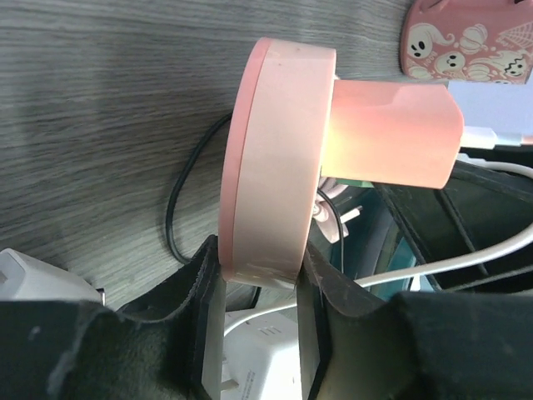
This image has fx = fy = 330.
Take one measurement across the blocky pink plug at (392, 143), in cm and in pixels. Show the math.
Actual size ≈ 3.9 cm
Edge pixels: (388, 182), (399, 82)
Size in pixels = √((399 - 388)² + (182 - 82)²) = 101 px
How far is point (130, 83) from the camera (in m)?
0.131
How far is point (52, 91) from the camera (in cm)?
11.0
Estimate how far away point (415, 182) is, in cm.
11.8
